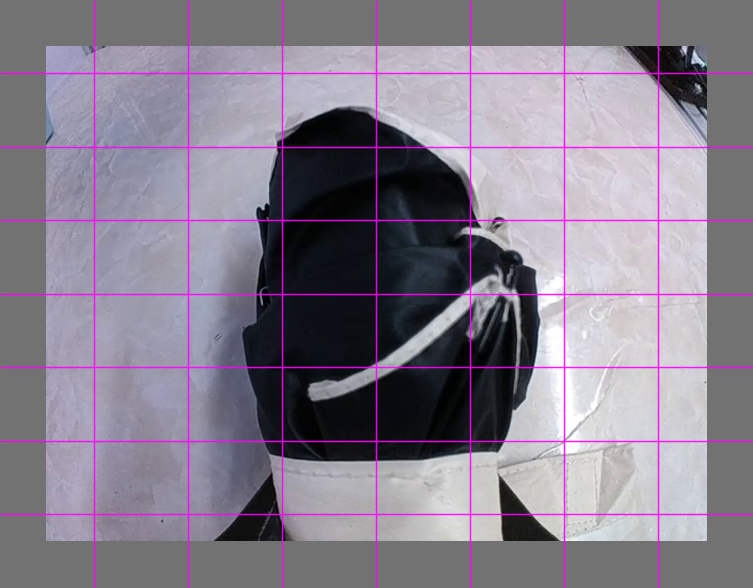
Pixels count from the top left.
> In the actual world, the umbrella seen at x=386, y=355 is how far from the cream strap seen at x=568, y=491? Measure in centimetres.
10.3 cm
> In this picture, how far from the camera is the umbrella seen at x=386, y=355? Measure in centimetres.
5.8 cm
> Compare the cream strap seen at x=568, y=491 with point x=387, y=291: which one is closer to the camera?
Point x=387, y=291
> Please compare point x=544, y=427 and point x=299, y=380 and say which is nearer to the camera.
Point x=299, y=380
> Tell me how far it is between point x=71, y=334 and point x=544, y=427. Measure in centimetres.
22.2 cm
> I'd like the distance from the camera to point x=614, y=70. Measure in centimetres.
22.9 cm
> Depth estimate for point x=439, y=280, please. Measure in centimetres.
6.4 cm
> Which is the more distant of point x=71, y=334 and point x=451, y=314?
Point x=71, y=334
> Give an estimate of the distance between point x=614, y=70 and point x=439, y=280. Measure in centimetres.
32.1 cm
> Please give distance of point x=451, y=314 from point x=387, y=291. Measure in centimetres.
1.2 cm
